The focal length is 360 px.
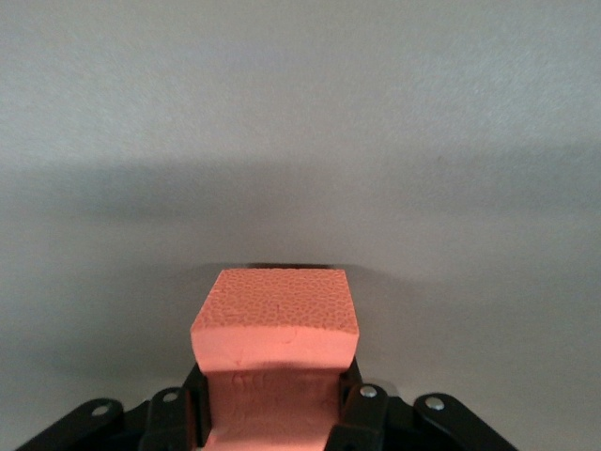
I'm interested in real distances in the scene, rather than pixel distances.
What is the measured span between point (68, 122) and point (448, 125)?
0.542ft

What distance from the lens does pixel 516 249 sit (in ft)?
0.52

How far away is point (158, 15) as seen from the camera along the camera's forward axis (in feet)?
0.48

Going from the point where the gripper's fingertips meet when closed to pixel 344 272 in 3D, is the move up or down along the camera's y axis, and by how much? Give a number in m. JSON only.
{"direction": "up", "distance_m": 0.039}

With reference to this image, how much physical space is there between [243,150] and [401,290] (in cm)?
9.7

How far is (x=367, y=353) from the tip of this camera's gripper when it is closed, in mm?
47

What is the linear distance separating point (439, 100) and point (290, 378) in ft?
0.41

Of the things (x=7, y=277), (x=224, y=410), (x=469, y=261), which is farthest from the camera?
(x=7, y=277)

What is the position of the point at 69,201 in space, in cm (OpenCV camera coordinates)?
(-11.1, -1.2, 17.1)

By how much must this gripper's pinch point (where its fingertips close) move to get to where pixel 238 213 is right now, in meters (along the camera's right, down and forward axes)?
(-0.019, -0.066, 0.002)

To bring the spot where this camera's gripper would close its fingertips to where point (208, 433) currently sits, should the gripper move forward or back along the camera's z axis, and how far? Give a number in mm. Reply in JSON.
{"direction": "back", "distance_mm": 35}

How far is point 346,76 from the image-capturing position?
0.15 metres

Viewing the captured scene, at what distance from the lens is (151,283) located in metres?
0.18

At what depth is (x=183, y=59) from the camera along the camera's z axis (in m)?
0.15

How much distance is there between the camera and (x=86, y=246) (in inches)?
6.97

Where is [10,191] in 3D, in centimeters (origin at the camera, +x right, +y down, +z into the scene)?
(-14.0, -1.7, 17.2)

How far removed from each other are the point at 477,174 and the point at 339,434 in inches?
4.60

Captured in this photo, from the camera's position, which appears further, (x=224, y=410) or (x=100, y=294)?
(x=100, y=294)

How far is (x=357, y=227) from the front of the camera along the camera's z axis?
0.535 ft

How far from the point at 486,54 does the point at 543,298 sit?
11.0cm

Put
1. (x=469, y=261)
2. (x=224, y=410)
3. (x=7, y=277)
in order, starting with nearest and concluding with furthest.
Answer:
(x=224, y=410), (x=469, y=261), (x=7, y=277)

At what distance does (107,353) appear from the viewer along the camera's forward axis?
19.4cm

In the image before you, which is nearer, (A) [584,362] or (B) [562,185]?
(B) [562,185]

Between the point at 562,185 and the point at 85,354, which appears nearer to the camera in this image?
the point at 562,185

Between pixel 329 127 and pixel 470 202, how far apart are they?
0.07 m

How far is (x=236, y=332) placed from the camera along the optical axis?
0.13 metres

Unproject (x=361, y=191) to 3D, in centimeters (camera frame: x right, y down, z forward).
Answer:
(2.5, -1.6, 15.8)
